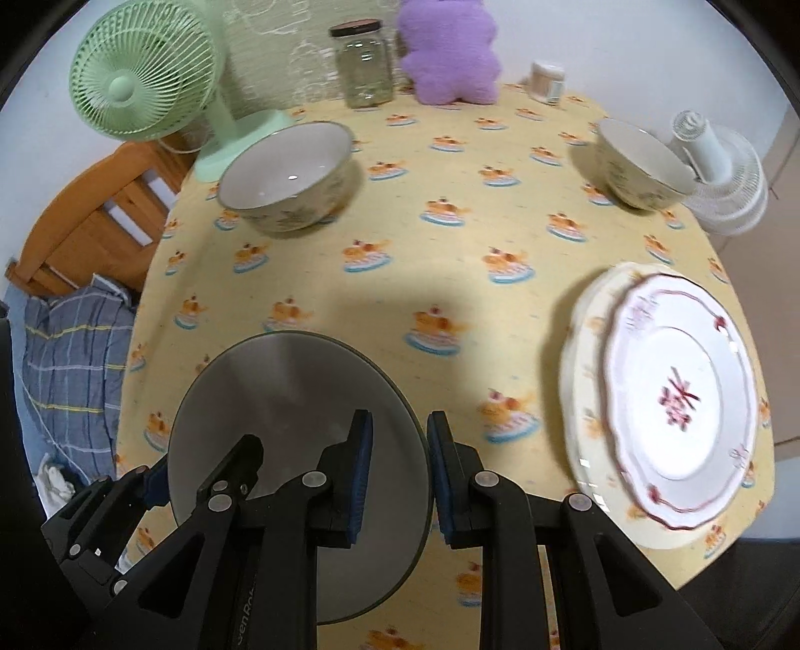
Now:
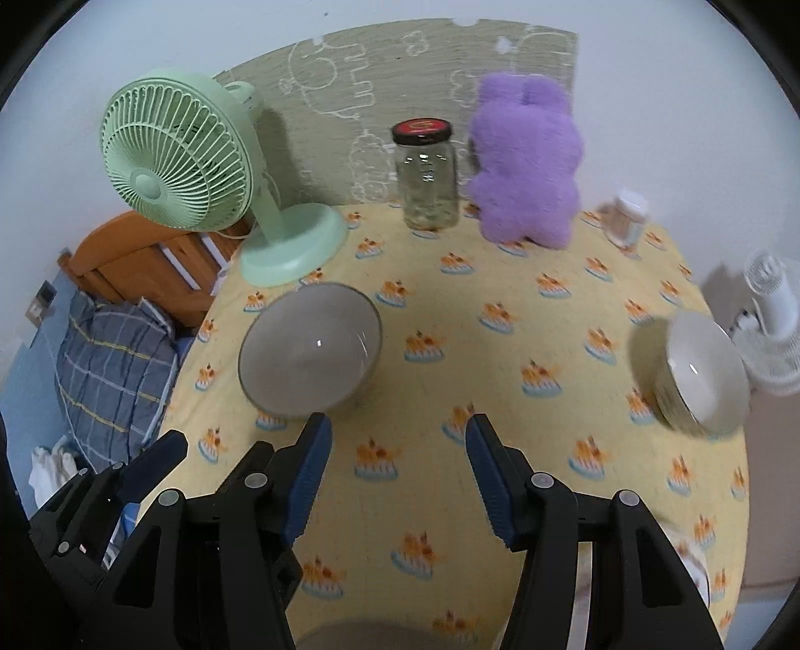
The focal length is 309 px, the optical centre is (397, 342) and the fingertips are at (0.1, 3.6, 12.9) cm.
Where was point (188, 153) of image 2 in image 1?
[166, 44]
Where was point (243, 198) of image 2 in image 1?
[208, 85]
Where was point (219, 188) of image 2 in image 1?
[189, 74]
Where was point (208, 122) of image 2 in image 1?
[181, 15]
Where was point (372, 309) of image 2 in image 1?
[338, 126]
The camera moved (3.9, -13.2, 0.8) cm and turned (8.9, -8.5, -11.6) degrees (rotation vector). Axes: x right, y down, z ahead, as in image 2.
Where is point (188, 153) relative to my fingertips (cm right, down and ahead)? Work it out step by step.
Same point in image 1: (166, 44)
Lens distortion: too large to triangulate
Estimated depth ≈ 17.4 cm
Right of the camera ≈ -17.2 cm
Down from the camera ≈ -15.6 cm
From the fingertips = (right, down, depth) − fingertips = (-17.2, -15.6, 17.4) − (0.1, 3.6, 12.9) = (-17.3, -19.2, 4.5) cm
Between the fingers? no
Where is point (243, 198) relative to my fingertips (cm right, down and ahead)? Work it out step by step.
Same point in image 1: (208, 85)
Lens distortion: too large to triangulate
Estimated depth ≈ 25.3 cm
Right of the camera ≈ -15.2 cm
Down from the camera ≈ -14.3 cm
From the fingertips = (right, down, depth) − fingertips = (-15.2, -14.3, 25.3) − (0.1, 3.6, 12.9) = (-15.3, -17.9, 12.4) cm
Between the fingers? no
